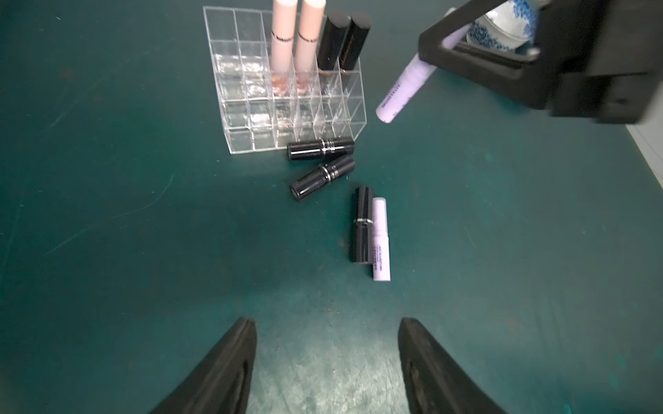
the pink lipsticks at pixel (282, 36) distance from fingertips - 8 in
